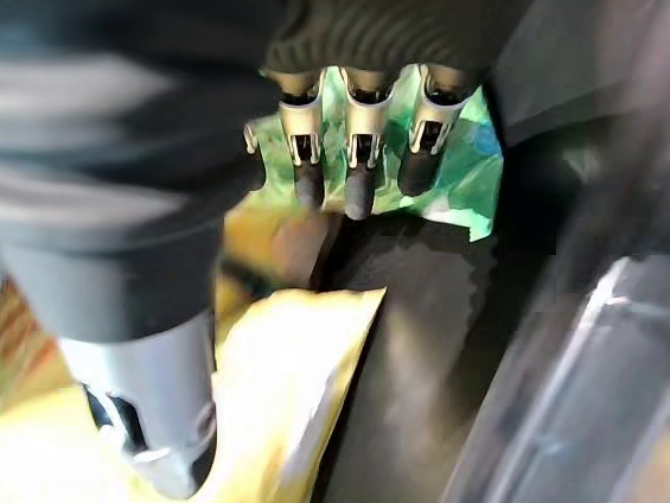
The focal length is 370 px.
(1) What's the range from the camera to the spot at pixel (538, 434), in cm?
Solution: 15.2
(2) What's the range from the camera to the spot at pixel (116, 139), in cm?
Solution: 4.3
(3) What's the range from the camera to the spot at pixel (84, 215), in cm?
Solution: 4.5
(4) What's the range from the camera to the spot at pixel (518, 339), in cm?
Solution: 16.4
